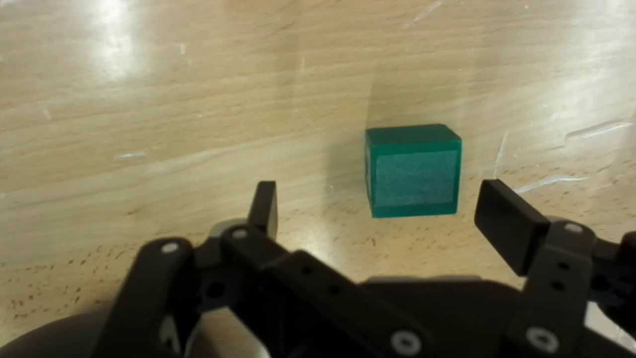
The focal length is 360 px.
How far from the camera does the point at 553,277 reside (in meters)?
0.087

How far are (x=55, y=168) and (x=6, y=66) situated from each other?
52mm

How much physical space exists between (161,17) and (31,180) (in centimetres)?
11.5

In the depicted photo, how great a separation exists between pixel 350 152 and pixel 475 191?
0.070 metres

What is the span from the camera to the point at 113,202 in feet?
0.648

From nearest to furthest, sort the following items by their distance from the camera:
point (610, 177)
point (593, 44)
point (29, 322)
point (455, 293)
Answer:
point (455, 293) → point (593, 44) → point (610, 177) → point (29, 322)

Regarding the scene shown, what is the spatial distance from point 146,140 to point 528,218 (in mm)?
174

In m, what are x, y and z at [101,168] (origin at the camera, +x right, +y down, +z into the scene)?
(-0.115, -0.003, 0.190)

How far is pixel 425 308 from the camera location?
86 mm

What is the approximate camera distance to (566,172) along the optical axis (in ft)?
0.608

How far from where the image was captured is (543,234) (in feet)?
0.405

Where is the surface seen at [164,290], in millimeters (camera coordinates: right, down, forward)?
(-38, 28, 89)

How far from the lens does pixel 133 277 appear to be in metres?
0.094

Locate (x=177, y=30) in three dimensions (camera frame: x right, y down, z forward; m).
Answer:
(-0.065, -0.066, 0.165)

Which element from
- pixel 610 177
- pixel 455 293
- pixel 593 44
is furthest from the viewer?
pixel 610 177

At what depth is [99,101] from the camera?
177 millimetres

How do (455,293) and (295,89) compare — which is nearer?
(455,293)

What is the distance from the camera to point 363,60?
0.167 m

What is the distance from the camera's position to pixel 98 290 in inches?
8.65

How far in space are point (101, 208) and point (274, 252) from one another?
14.4 centimetres

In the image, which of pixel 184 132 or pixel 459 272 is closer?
pixel 184 132

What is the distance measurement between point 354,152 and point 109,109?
0.404 ft

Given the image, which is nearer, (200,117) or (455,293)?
(455,293)
